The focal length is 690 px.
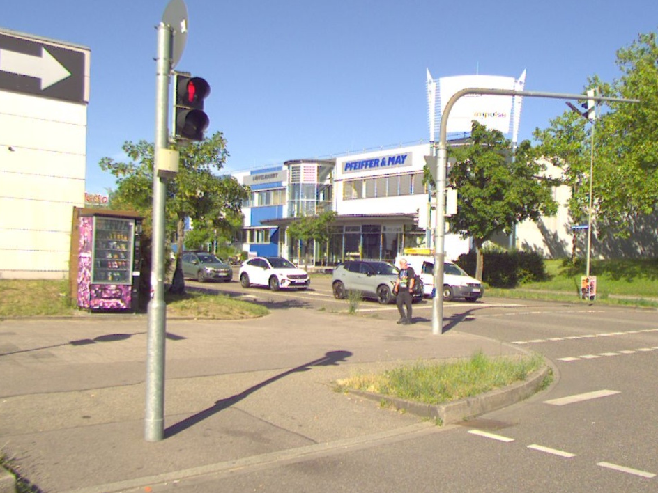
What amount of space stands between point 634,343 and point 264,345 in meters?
8.06

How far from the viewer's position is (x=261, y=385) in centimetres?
813

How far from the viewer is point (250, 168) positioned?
76.8m

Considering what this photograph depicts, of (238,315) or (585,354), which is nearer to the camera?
(585,354)

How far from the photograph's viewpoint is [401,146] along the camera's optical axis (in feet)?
192

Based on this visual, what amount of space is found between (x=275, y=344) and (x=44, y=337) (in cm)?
369

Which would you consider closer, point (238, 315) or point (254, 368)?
point (254, 368)

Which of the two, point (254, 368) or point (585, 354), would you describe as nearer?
point (254, 368)

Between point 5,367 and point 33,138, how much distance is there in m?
10.9

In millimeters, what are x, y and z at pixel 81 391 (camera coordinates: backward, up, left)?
(-7480, -1513, 2674)

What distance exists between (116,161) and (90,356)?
358 inches

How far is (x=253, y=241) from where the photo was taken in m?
76.1

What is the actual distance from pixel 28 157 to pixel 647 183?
3080cm

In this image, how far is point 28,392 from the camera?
7226 mm

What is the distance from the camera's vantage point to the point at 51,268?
18.2m

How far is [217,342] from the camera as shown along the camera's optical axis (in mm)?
11711

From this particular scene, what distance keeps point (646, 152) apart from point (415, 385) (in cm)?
3645

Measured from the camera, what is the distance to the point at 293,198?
65.5 m

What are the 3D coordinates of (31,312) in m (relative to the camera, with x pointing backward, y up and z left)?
(-13.25, -1.21, 5.64)

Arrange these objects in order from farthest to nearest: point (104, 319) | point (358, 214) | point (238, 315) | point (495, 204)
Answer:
point (358, 214), point (495, 204), point (238, 315), point (104, 319)

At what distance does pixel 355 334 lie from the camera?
14.4 meters

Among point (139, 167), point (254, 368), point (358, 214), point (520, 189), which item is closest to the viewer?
point (254, 368)

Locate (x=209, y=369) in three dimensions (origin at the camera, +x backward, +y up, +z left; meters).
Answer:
(-9.06, -1.55, 1.56)
